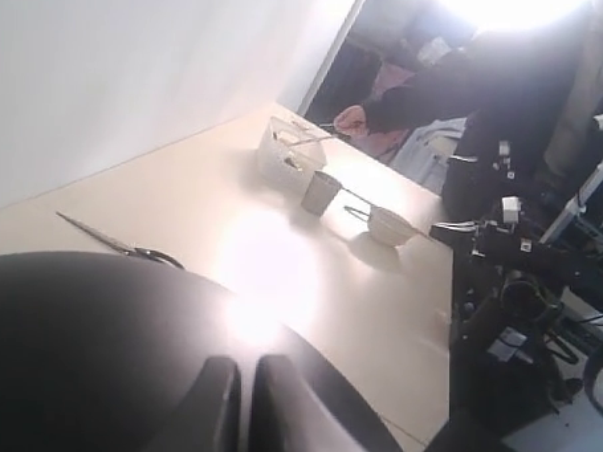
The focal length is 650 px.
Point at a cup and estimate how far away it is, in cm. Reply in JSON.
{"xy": [325, 186], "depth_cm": 123.3}
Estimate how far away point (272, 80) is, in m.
1.54
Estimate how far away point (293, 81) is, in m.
1.74
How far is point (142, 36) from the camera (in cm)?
83.0
